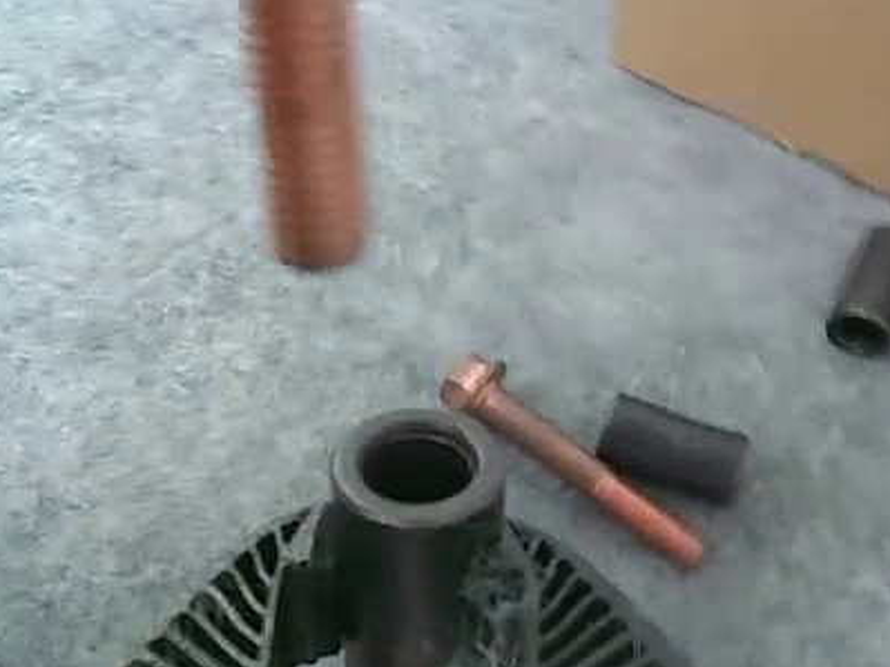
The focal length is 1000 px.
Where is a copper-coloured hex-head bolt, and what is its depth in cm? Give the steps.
Pixel: (476, 389)
Edges: (456, 371), (704, 542)
Apparent span = √((704 − 456)² + (542 − 371)²) = 301 px
True span ≈ 7.3 cm
Depth = focal length × true span ÷ apparent span = 1000 × 7.3 ÷ 301 = 24.3 cm
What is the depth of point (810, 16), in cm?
27.4
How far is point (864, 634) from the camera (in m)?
0.236
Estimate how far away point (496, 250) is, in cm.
29.0
